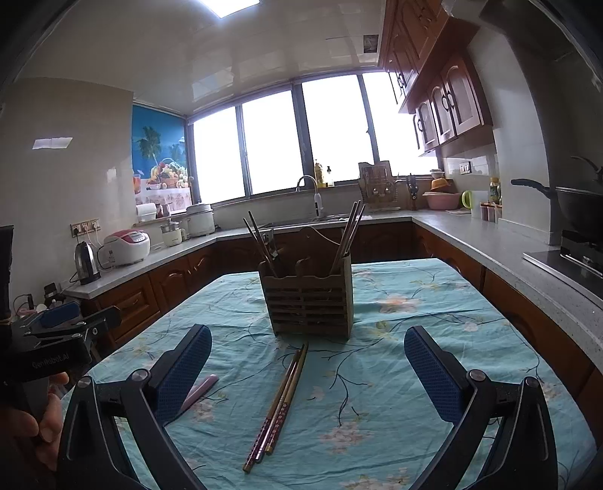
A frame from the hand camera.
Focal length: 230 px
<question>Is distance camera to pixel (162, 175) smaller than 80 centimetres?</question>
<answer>No</answer>
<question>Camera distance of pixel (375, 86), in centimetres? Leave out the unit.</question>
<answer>167.2</answer>
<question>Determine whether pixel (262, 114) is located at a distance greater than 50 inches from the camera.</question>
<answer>Yes</answer>
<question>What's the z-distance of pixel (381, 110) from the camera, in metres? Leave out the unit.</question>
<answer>1.723</answer>
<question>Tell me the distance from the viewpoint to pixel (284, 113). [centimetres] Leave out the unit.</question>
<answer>189.7</answer>
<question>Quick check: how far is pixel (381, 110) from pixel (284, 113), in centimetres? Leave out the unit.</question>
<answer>91.7</answer>
